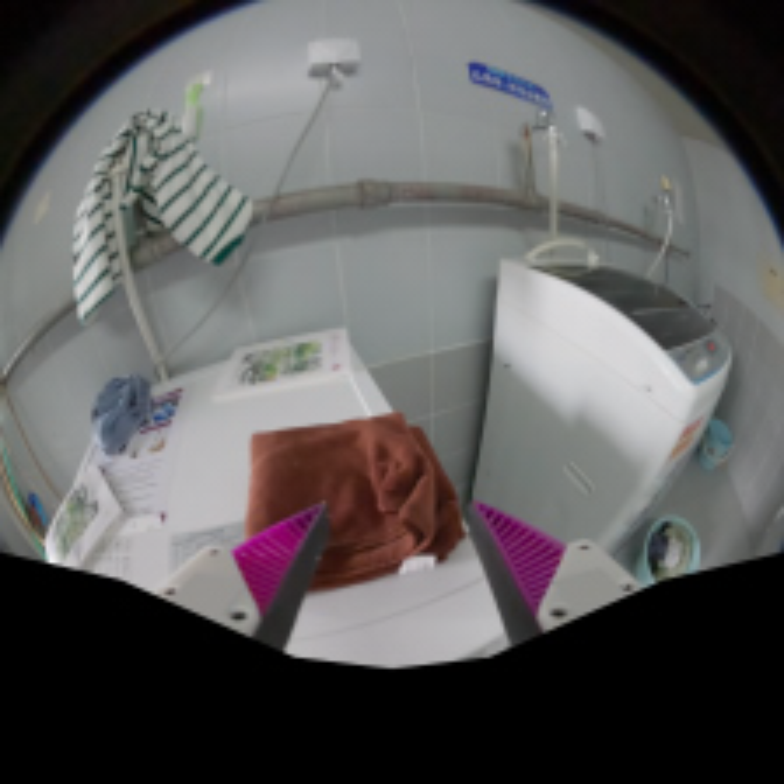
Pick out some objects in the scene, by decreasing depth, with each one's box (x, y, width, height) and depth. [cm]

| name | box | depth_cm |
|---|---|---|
| grey pipe | [0, 178, 662, 210] | 43.5 |
| white washing machine | [472, 259, 260, 294] | 39.7 |
| brown folded cloth | [245, 413, 221, 175] | 23.4 |

